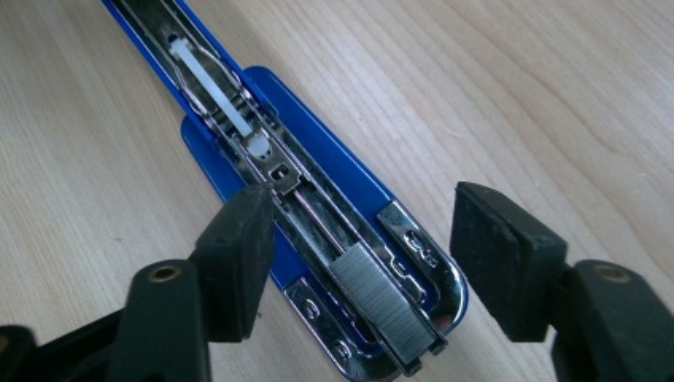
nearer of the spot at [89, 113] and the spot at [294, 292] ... The spot at [294, 292].
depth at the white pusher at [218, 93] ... 12.4 centimeters.
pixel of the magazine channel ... [318, 215]
